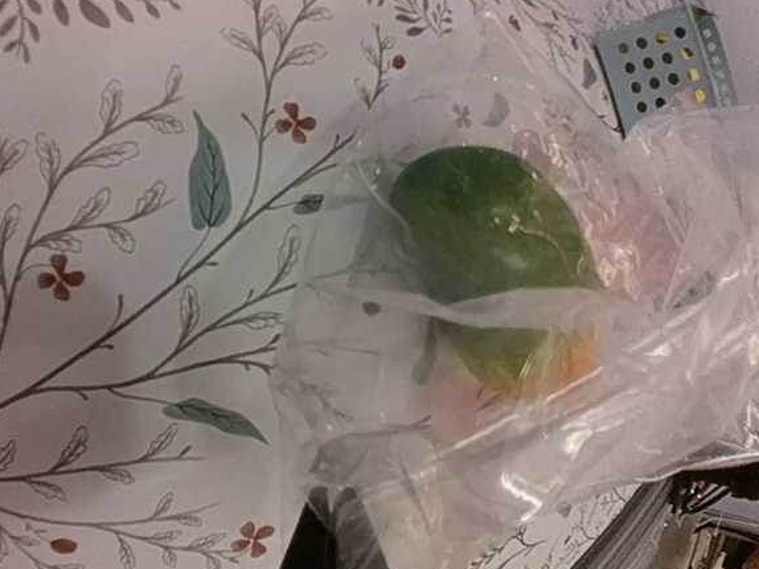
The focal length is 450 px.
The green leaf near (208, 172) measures 1.1 centimetres across.
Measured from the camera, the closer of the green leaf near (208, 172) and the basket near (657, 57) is the green leaf.
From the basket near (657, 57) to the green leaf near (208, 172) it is 30.5 centimetres.
